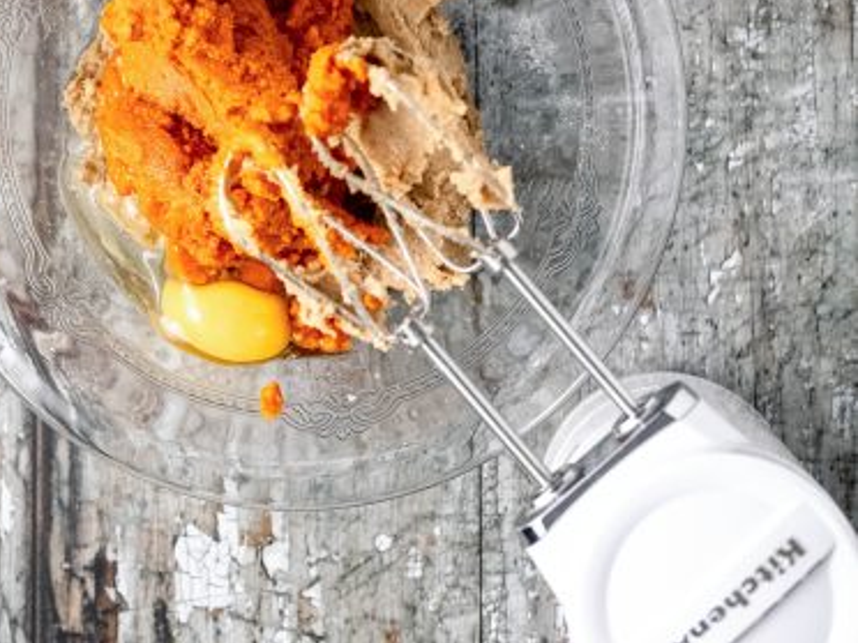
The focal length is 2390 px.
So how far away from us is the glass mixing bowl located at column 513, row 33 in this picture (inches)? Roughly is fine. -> Somewhere near 32 in.
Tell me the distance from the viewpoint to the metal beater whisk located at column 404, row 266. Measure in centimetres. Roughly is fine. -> Maybe 76 cm.
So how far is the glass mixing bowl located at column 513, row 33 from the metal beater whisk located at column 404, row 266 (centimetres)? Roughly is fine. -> 10 cm or so.
